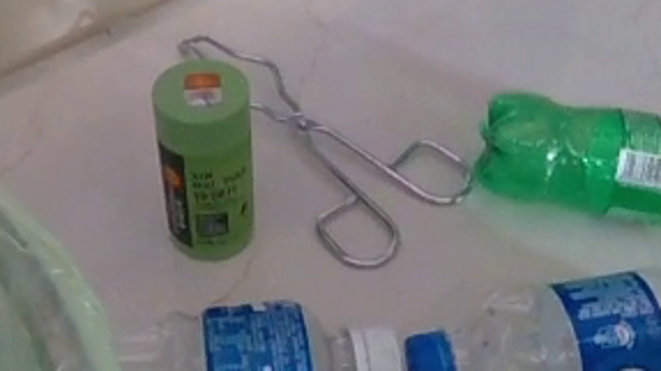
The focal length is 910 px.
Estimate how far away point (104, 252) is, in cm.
52.0
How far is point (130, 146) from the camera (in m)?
0.584
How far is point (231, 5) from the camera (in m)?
0.690
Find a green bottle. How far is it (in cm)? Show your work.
Position in the image: (634, 164)
Edge pixels: (626, 214), (643, 114)
Size in pixels = sqrt((643 - 626)**2 + (214 - 114)**2) = 101 px
True size ~ 5.5 cm
Depth = focal length * true size / size in pixels = 910 * 5.5 / 101 = 49.6 cm
